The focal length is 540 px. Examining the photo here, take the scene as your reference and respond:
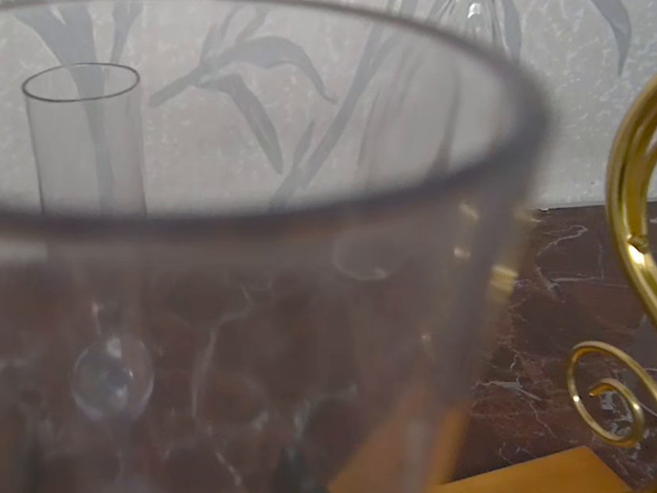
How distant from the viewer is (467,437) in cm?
40.9

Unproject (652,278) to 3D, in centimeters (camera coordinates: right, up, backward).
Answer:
(10.0, -0.7, -21.9)

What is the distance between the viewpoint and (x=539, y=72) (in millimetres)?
658

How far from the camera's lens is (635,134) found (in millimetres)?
209

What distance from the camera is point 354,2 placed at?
540 mm

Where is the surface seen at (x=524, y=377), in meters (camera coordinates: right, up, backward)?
(0.130, -0.084, -0.465)

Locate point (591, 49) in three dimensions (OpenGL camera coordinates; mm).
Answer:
(270, 204, -667)

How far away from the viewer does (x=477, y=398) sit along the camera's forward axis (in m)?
0.438

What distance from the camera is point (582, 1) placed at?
2.076 ft

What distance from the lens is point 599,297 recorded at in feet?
1.857

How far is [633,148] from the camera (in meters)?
0.211

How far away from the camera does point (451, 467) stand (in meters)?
0.388
